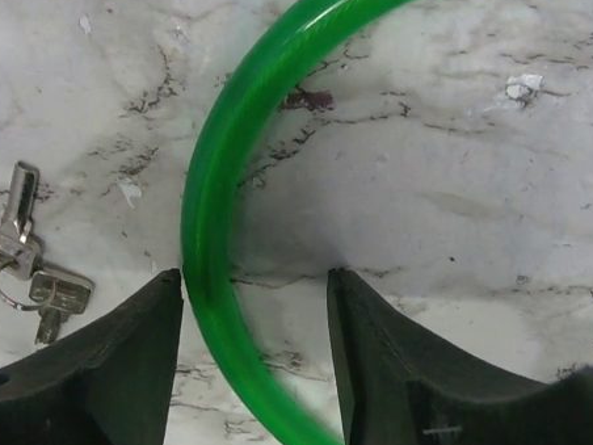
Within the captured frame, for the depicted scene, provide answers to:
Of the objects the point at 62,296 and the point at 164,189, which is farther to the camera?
the point at 62,296

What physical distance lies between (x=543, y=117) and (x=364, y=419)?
7.9cm

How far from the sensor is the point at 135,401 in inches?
4.12

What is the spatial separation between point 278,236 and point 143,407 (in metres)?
0.057

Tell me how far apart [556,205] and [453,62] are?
1.86 inches

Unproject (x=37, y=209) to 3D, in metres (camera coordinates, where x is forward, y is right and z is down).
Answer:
(0.147, -0.076, -0.004)

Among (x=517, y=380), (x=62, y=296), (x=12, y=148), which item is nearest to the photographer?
(x=517, y=380)

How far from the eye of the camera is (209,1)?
10.9 cm

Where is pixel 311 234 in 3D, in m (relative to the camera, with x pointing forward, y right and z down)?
(0.143, 0.004, 0.003)

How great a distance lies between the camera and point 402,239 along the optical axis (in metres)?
0.141

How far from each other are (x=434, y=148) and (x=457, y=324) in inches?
2.38

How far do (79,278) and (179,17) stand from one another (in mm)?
91

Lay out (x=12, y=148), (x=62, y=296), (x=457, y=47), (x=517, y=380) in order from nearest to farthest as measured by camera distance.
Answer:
1. (x=517, y=380)
2. (x=457, y=47)
3. (x=12, y=148)
4. (x=62, y=296)

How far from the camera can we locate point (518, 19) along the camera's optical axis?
10.6 centimetres

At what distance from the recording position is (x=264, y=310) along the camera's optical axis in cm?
16.2

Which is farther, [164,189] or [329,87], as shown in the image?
[164,189]

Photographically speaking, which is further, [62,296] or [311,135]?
[62,296]

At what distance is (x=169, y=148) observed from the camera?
131mm

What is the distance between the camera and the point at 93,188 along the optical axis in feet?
0.460

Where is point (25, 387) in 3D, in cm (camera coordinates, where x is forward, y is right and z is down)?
(7.0, -3.8, 2.3)

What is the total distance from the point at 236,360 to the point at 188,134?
0.078 m

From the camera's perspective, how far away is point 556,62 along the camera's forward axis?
111 mm

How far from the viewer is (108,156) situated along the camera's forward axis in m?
0.134
